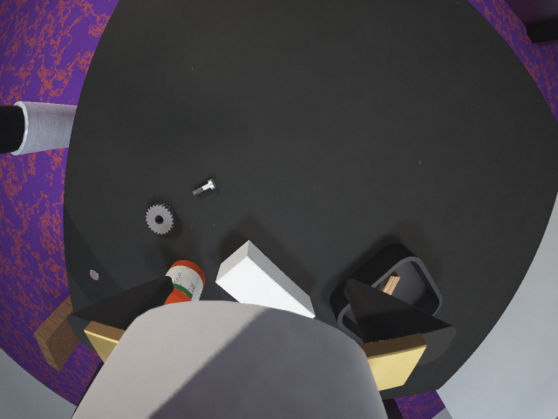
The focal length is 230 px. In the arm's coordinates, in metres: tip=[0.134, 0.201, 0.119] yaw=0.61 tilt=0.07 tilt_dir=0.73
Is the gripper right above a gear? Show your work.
Gear: pixel (156, 220)
Where the gripper would land: (259, 196)
Offset right in the image ≈ -0.128 m
Offset up in the image ≈ -0.025 m
Image right, in the arm's axes = (cos(yaw), sin(yaw)) = (cos(0.61), sin(0.61)) = (0.820, 0.573)
Image up, in the arm's axes = (-sin(yaw), cos(yaw)) = (-0.573, 0.820)
Move = offset right * image right + offset up * image up = -0.128 * (0.820, 0.573) + (-0.025) * (-0.573, 0.820) = (-0.091, -0.094) m
New position = tip + move = (0.134, 0.201) + (-0.091, -0.094) = (0.043, 0.107) m
Length of the move = sqrt((-0.091)^2 + (-0.094)^2) = 0.131 m
Lined up (within 0.02 m)? 0.131 >= 0.02, so no
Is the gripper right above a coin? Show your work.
Coin: pixel (94, 274)
Where the gripper would land: (259, 196)
Offset right in the image ≈ -0.273 m
Offset up in the image ≈ -0.119 m
Image right, in the arm's axes = (cos(yaw), sin(yaw)) = (cos(0.61), sin(0.61)) = (0.820, 0.573)
Image up, in the arm's axes = (-sin(yaw), cos(yaw)) = (-0.573, 0.820)
Move = offset right * image right + offset up * image up = -0.273 * (0.820, 0.573) + (-0.119) * (-0.573, 0.820) = (-0.156, -0.254) m
New position = tip + move = (0.134, 0.201) + (-0.156, -0.254) = (-0.022, -0.053) m
Length of the move = sqrt((-0.156)^2 + (-0.254)^2) = 0.298 m
Lined up (within 0.02 m)? 0.298 >= 0.02, so no
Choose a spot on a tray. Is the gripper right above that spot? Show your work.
Tray: pixel (404, 289)
Where the gripper would land: (259, 196)
Offset right in the image ≈ 0.227 m
Offset up in the image ≈ -0.155 m
Image right, in the arm's axes = (cos(yaw), sin(yaw)) = (cos(0.61), sin(0.61)) = (0.820, 0.573)
Image up, in the arm's axes = (-sin(yaw), cos(yaw)) = (-0.573, 0.820)
Move = offset right * image right + offset up * image up = 0.227 * (0.820, 0.573) + (-0.155) * (-0.573, 0.820) = (0.275, 0.003) m
New position = tip + move = (0.134, 0.201) + (0.275, 0.003) = (0.409, 0.204) m
Length of the move = sqrt(0.275^2 + 0.003^2) = 0.275 m
Lined up (within 0.02 m)? 0.275 >= 0.02, so no
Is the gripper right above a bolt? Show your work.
Bolt: pixel (205, 187)
Where the gripper would land: (259, 196)
Offset right in the image ≈ -0.061 m
Offset up in the image ≈ 0.014 m
Image right, in the arm's axes = (cos(yaw), sin(yaw)) = (cos(0.61), sin(0.61)) = (0.820, 0.573)
Image up, in the arm's axes = (-sin(yaw), cos(yaw)) = (-0.573, 0.820)
Move = offset right * image right + offset up * image up = -0.061 * (0.820, 0.573) + 0.014 * (-0.573, 0.820) = (-0.058, -0.023) m
New position = tip + move = (0.134, 0.201) + (-0.058, -0.023) = (0.076, 0.178) m
Length of the move = sqrt((-0.058)^2 + (-0.023)^2) = 0.062 m
Lined up (within 0.02 m)? 0.062 >= 0.02, so no
